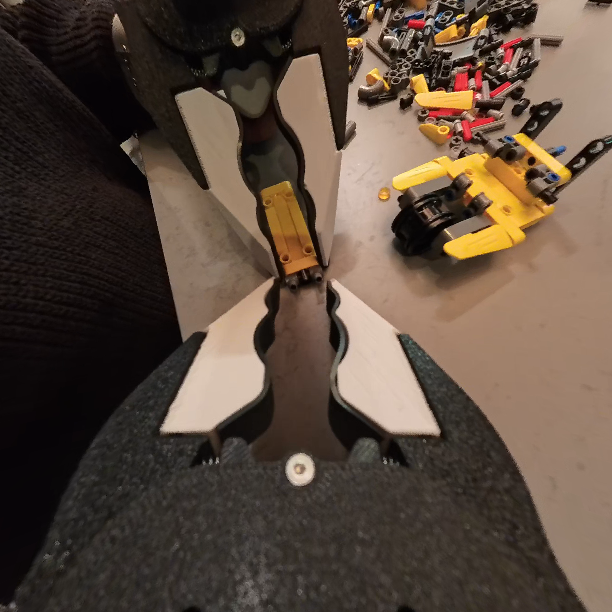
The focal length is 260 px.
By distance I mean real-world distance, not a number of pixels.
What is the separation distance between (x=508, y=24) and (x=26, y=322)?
372 mm

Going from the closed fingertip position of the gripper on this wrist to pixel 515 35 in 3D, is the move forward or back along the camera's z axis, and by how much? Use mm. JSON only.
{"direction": "forward", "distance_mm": 50}

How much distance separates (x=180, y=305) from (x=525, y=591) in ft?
0.624

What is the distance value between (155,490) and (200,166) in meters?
0.135

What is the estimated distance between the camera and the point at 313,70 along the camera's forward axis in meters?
0.121

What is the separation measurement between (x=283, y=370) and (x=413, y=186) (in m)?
0.132

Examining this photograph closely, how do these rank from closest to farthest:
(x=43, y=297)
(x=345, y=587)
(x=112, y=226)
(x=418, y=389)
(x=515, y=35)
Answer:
(x=345, y=587), (x=418, y=389), (x=43, y=297), (x=112, y=226), (x=515, y=35)

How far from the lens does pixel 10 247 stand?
0.385 ft

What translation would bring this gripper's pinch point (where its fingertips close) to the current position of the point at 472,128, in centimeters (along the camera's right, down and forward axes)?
(11.6, -10.9, 2.7)

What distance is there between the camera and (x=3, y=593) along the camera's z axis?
126mm

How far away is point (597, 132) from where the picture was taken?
0.547 feet

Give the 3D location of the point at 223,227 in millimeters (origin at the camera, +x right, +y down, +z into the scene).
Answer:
(-62, -60, 194)

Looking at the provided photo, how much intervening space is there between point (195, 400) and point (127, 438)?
1.6 cm

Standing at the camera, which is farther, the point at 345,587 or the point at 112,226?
the point at 112,226

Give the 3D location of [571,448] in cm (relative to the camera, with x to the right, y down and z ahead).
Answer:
(12.5, 6.7, 12.1)

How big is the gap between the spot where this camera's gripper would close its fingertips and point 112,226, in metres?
0.134

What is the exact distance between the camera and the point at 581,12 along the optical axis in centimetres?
19.9

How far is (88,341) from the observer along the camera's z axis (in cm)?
13.3

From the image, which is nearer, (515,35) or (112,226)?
(112,226)

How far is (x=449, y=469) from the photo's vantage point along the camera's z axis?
56 millimetres

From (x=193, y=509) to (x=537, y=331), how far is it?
0.173m

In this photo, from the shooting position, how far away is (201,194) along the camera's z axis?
0.208 meters

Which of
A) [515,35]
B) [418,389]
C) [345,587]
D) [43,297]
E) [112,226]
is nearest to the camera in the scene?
[345,587]

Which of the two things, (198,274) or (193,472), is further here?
(198,274)

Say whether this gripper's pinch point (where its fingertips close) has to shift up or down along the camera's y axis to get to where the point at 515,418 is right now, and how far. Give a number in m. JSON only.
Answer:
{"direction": "down", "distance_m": 0.071}

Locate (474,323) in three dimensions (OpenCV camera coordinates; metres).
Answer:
(0.095, 0.010, 0.145)

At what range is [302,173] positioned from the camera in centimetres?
13.8
